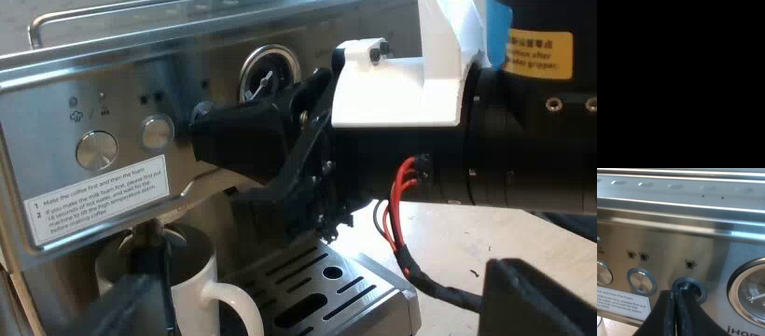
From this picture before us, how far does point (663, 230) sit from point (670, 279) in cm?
3.0

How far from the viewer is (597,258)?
0.426ft

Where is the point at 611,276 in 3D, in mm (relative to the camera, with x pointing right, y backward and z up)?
(-44, -134, -15)

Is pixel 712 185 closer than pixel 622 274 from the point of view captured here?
Yes

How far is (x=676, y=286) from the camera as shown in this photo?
0.122 metres

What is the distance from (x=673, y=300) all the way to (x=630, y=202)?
5.1 cm

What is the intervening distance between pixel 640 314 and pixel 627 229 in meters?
0.065

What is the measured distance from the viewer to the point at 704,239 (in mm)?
100

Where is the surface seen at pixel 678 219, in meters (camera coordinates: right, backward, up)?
(-0.001, -0.099, 0.015)

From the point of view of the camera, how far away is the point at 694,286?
0.384 ft

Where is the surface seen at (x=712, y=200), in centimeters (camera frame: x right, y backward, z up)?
(1.4, -9.6, 2.3)

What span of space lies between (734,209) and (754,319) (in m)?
0.063

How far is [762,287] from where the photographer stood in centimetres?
10.8

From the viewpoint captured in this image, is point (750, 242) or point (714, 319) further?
point (714, 319)

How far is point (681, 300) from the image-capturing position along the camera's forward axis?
0.098 meters

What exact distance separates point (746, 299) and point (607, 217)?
8.4 centimetres

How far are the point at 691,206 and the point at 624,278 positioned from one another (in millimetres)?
66

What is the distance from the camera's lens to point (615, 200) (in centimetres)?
10.5

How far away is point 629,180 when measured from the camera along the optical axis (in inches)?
4.82

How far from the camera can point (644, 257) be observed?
0.386 feet

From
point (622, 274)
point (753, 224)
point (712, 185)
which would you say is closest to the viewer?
point (753, 224)

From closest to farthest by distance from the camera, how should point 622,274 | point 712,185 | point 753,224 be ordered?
point 753,224, point 712,185, point 622,274
